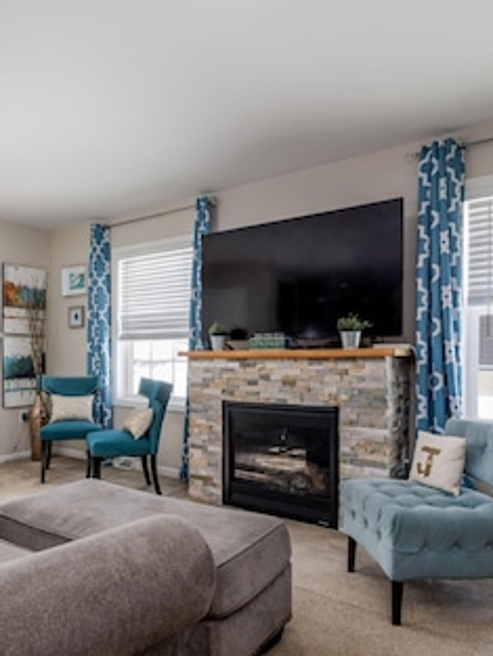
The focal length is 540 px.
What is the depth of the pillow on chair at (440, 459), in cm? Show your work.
Edge pixels: (443, 434), (434, 488)
Actual span ≈ 27.1 cm
Apparent span = √((443 - 434)² + (488 - 434)²) = 55 px
Depth = focal length · actual span / apparent span = 540 · 27.1 / 55 = 266.1 cm
